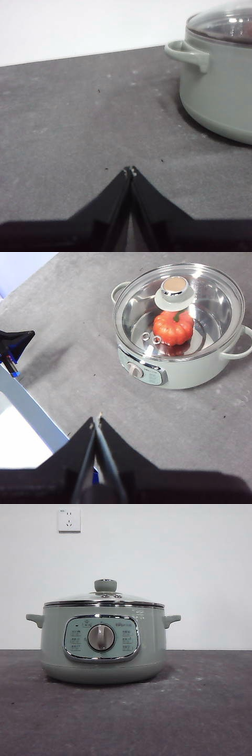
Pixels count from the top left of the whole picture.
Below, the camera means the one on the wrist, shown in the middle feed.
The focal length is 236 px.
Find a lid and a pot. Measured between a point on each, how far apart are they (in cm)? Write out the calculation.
Lid: at (175, 294), depth: about 41.1 cm
Pot: at (176, 370), depth: about 44.3 cm
Gap in the image plane: about 13.0 cm
Depth gap = 44.3 - 41.1 = 3.2 cm
Distance = sqrt(gap in the image plane^2 + depth gap^2) = sqrt(13.0^2 + 3.2^2) = 13.4 cm
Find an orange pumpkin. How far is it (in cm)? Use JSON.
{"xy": [174, 327], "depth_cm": 47.7}
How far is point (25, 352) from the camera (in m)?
0.688
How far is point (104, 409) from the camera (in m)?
0.546
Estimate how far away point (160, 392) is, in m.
0.531
